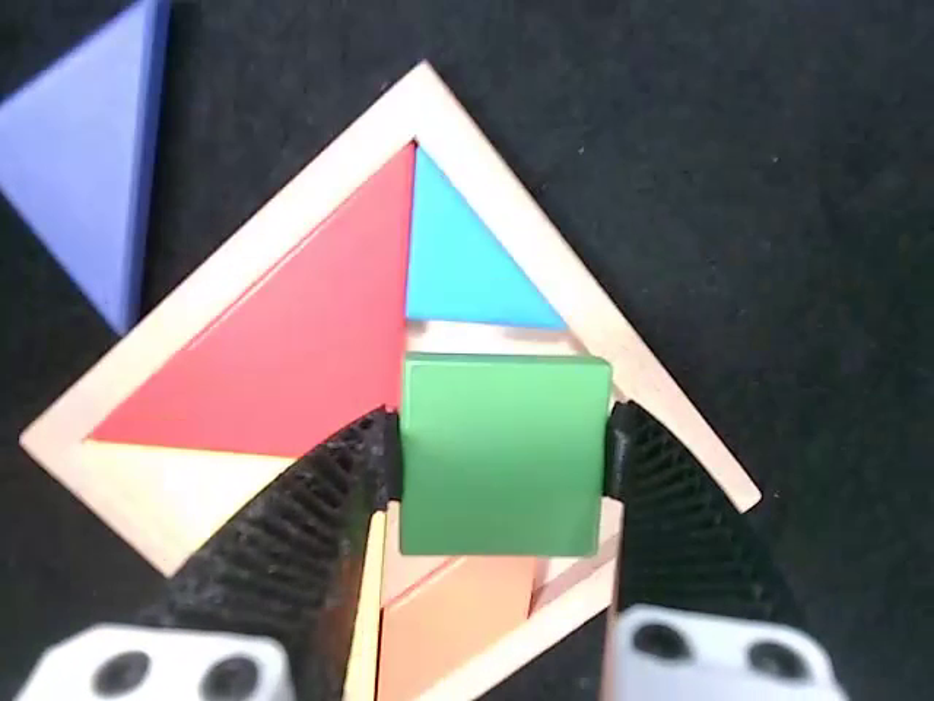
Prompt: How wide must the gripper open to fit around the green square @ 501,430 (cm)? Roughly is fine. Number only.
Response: 4

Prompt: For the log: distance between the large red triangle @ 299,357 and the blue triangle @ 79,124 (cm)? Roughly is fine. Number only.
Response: 6

